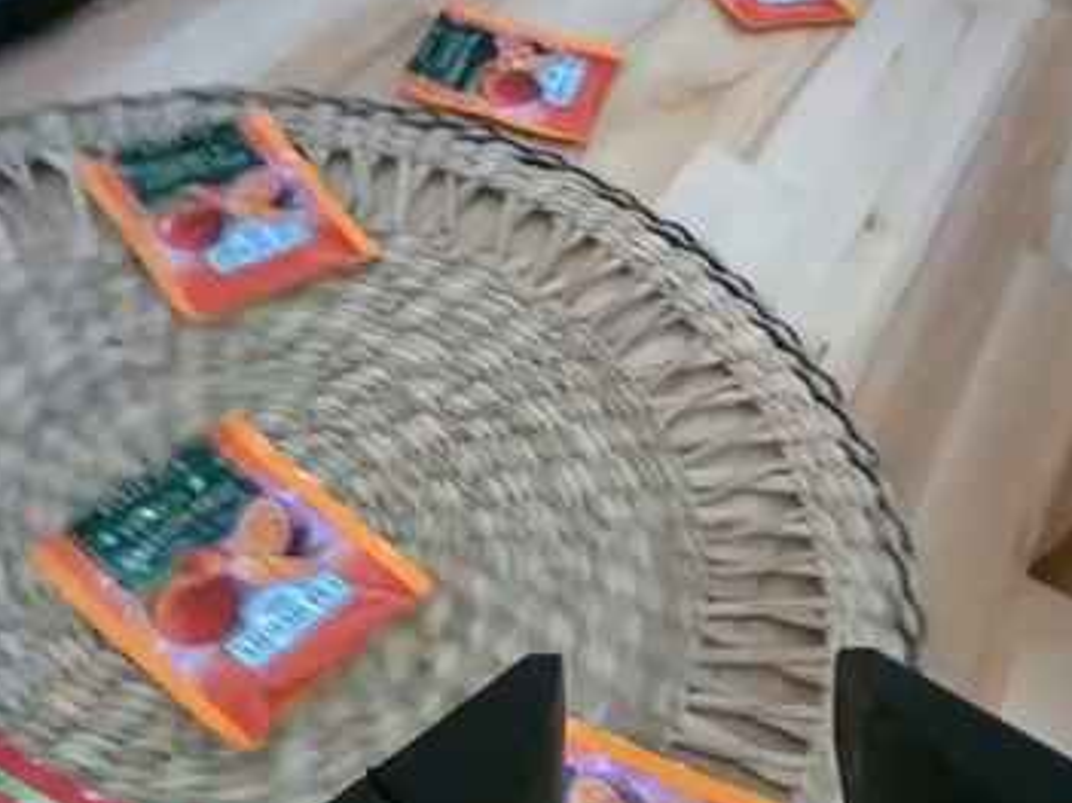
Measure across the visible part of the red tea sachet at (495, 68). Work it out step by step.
True span: about 7.4 cm
Edges: (419, 47), (602, 98)
Span in the image = sqrt((602 - 419)^2 + (98 - 47)^2) = 190 px
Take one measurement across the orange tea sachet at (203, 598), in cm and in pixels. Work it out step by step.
True span: about 6.2 cm
Edges: (143, 663), (312, 483)
Span in the image = sqrt((312 - 143)^2 + (663 - 483)^2) = 247 px
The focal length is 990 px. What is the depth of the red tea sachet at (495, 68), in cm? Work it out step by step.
Distance = focal length * true span / span in the image = 990 * 7.4 / 190 = 38.6 cm
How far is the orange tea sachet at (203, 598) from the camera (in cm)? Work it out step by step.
Distance = focal length * true span / span in the image = 990 * 6.2 / 247 = 24.9 cm
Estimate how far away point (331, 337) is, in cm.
29.9
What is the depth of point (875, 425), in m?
0.33
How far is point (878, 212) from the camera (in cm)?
38.8
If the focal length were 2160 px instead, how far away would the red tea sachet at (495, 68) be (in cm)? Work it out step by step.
Distance = focal length * true span / span in the image = 2160 * 7.4 / 190 = 84.1 cm
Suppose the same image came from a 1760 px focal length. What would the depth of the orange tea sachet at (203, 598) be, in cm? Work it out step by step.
Distance = focal length * true span / span in the image = 1760 * 6.2 / 247 = 44.2 cm
